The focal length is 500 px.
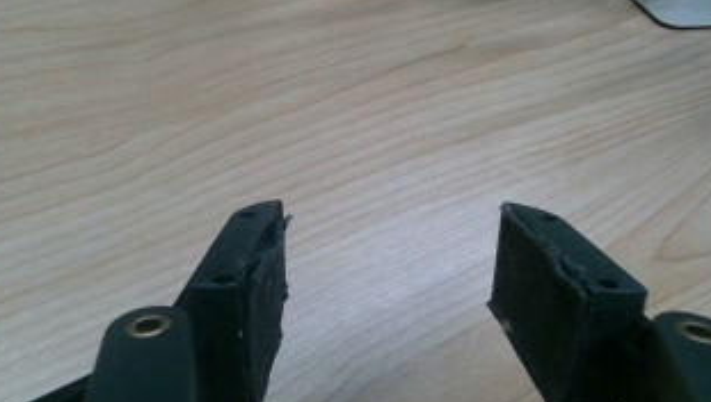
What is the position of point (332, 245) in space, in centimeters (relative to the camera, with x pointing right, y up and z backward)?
(-0.7, -1.4, -15.7)

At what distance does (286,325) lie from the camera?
13.8cm

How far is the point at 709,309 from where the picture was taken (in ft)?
0.500

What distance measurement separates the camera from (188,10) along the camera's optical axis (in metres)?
0.242

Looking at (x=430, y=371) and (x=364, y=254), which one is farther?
(x=364, y=254)

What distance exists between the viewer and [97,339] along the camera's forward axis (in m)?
0.131

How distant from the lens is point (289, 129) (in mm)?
191

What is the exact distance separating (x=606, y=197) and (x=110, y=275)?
168 millimetres

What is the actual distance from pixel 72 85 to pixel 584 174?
20.4cm

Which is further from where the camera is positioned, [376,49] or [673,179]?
[376,49]

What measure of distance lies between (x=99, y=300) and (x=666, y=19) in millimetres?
300

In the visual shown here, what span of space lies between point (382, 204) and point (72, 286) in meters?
0.099

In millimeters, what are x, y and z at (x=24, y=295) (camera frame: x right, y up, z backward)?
(-94, -27, -137)

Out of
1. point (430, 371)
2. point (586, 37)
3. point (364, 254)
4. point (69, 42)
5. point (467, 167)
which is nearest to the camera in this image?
point (430, 371)

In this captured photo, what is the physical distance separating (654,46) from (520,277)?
220mm

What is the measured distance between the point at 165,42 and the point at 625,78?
210 millimetres

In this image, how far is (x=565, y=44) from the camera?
246 mm

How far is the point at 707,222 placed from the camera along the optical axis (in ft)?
0.577

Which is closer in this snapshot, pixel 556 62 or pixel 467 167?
pixel 467 167

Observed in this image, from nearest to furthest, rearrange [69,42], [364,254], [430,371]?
[430,371] → [364,254] → [69,42]

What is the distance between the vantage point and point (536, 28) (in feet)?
0.834

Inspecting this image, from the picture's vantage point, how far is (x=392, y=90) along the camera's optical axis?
0.694 ft

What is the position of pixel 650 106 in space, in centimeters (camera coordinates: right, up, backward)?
(12.8, 4.1, -21.9)
